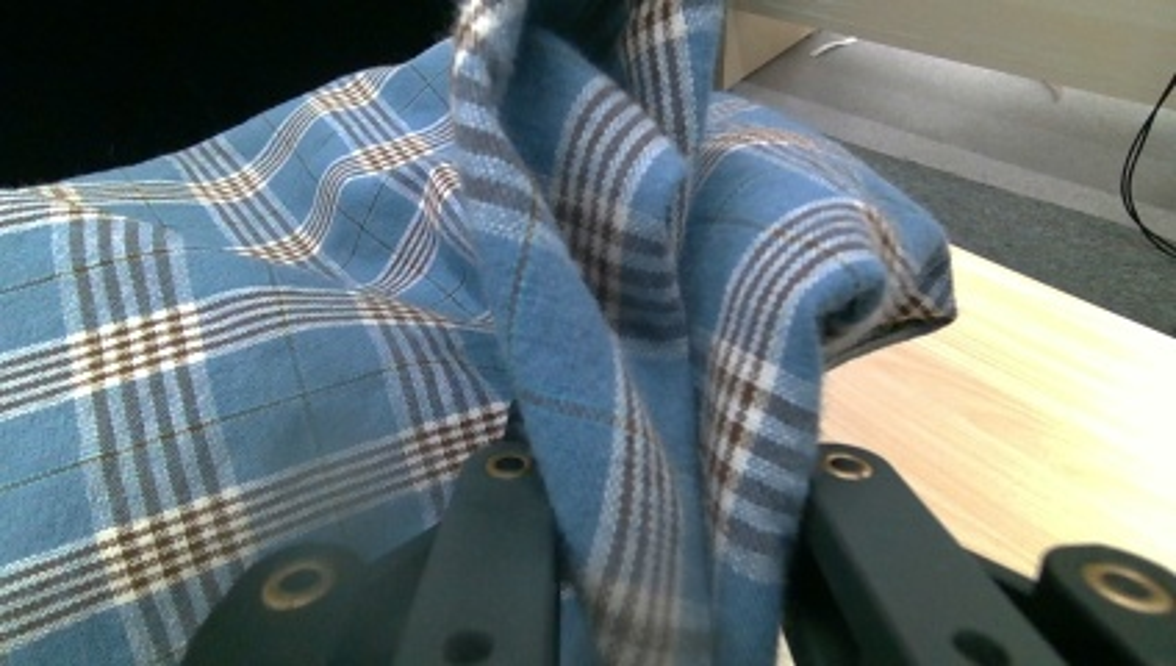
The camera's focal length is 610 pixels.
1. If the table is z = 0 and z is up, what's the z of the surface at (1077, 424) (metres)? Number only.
0.000
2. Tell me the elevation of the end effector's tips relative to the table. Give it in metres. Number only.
0.185
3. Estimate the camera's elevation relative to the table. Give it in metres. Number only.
0.273
